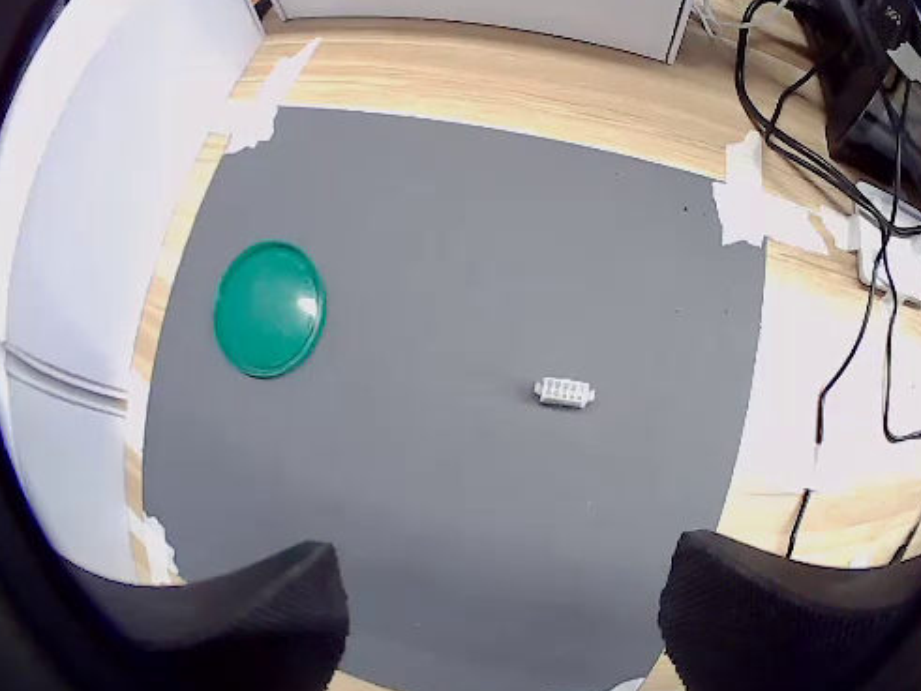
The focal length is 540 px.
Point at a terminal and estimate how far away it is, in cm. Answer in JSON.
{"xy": [563, 389], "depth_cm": 26.4}
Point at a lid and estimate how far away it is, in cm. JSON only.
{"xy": [271, 307], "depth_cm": 30.5}
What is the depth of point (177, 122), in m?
0.310
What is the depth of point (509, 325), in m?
0.296
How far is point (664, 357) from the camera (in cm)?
28.4
